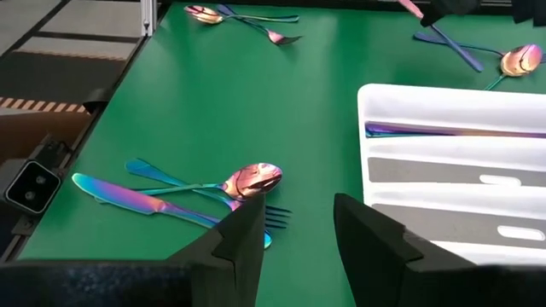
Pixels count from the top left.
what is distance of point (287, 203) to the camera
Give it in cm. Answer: Approximately 29.3 cm
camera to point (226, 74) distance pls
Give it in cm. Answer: Approximately 41.1 cm
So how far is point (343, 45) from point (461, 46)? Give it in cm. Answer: Approximately 19.3 cm
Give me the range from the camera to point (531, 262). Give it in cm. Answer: Approximately 25.1 cm
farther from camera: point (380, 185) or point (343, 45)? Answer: Point (343, 45)
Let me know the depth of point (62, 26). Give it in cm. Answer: Approximately 205.7 cm
